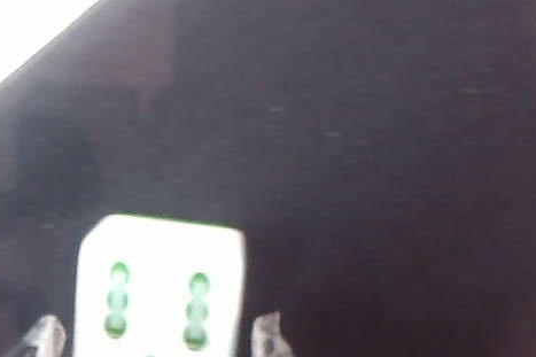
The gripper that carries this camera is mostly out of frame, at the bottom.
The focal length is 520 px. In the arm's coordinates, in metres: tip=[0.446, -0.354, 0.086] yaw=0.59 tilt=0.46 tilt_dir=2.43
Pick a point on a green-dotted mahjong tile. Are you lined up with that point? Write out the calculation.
Green-dotted mahjong tile: at (160, 302)
Going straight down, the gripper lands at: (164, 318)
Error right in the image ≈ -0.001 m
Error up in the image ≈ 0.003 m
Image right, in the arm's axes = (cos(yaw), sin(yaw)) = (cos(0.59), sin(0.59)) = (0.831, 0.556)
Image up, in the arm's axes = (-sin(yaw), cos(yaw)) = (-0.556, 0.831)
Move = error right × image right + error up × image up = -0.001 × (0.831, 0.556) + 0.003 × (-0.556, 0.831) = (-0.002, 0.002) m
Target = tip + move = (0.446, -0.354) + (-0.002, 0.002) = (0.444, -0.352) m
Distance to move = √((-0.002)² + 0.002²) = 0.003 m
Lined up (within 0.02 m)? 0.003 < 0.02, so yes
